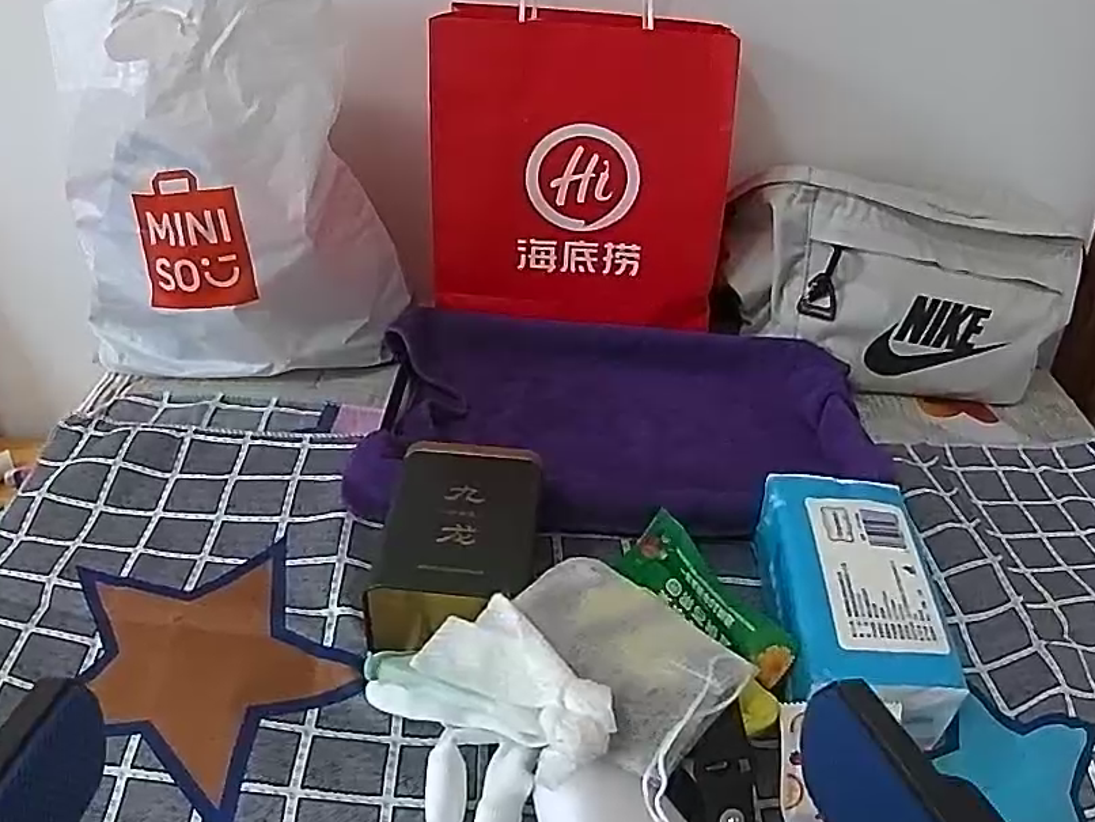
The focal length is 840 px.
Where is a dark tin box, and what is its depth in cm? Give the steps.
Position in the image: (454, 537)
Edges: (379, 543), (537, 560)
Apparent size = sqrt((537 - 379)^2 + (560 - 543)^2) = 159 px
Actual size: about 7.9 cm
Depth = focal length * actual size / apparent size = 840 * 7.9 / 159 = 41.7 cm
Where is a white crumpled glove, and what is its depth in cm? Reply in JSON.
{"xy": [495, 673], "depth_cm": 34.2}
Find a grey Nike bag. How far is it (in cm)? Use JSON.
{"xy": [909, 279], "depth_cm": 59.9}
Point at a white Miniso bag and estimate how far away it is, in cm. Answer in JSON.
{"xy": [209, 197], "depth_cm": 52.4}
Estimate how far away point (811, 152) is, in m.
0.682
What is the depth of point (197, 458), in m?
0.561
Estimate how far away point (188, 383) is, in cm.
63.0
